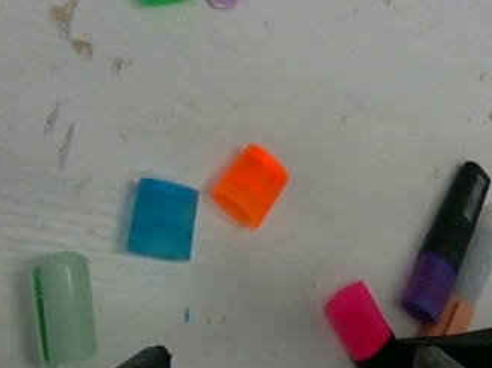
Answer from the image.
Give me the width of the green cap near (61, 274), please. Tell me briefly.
My estimate is 19 mm.
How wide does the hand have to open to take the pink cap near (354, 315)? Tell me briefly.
Maybe 25 mm.
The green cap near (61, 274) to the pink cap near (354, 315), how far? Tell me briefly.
My estimate is 139 mm.
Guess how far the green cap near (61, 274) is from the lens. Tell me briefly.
Somewhere near 210 mm.
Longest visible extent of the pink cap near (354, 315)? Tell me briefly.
That's around 35 mm.
